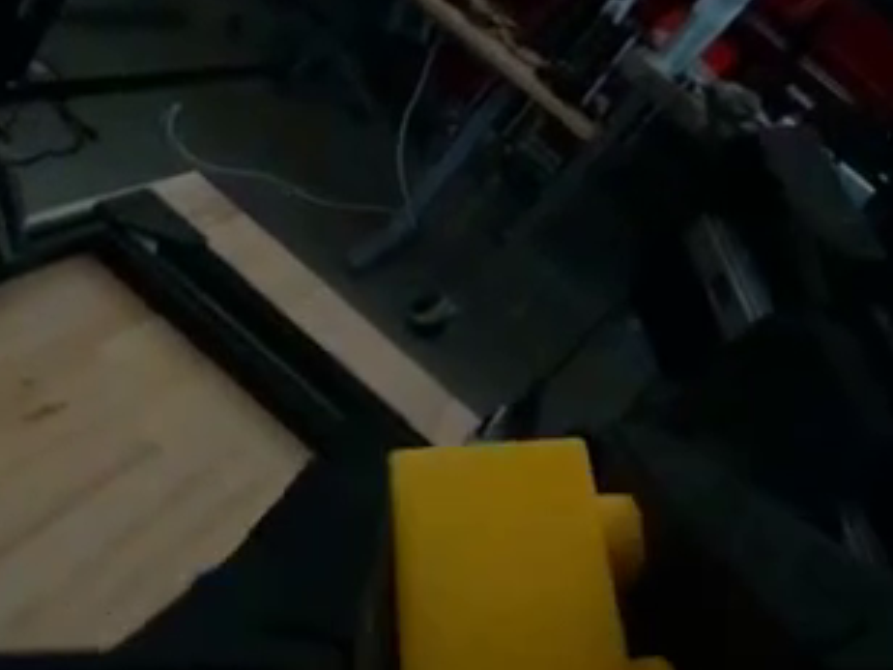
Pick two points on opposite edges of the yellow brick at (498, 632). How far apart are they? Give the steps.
True span ≈ 1.8 cm
Endpoints: (402, 638), (622, 625)
Span in the image = √((622 − 402)² + (638 − 625)²) = 220 px
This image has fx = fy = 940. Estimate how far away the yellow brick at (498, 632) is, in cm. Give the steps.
Depth = focal length × true span ÷ span in the image = 940 × 1.8 ÷ 220 = 7.7 cm
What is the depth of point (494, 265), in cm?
343.1
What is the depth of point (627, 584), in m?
0.090
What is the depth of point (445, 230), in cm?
340.6
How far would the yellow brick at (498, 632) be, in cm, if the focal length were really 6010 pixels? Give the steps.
Depth = focal length × true span ÷ span in the image = 6010 × 1.8 ÷ 220 = 49.2 cm
